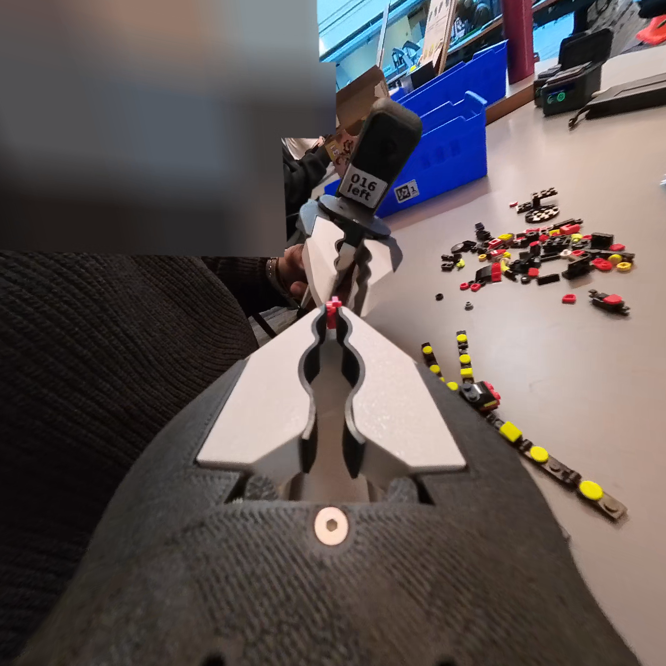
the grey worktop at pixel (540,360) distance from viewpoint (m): 0.202
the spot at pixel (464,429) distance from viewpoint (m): 0.072
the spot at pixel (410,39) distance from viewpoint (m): 4.450
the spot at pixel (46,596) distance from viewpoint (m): 0.133
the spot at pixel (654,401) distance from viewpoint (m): 0.155
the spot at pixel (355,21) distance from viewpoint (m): 4.306
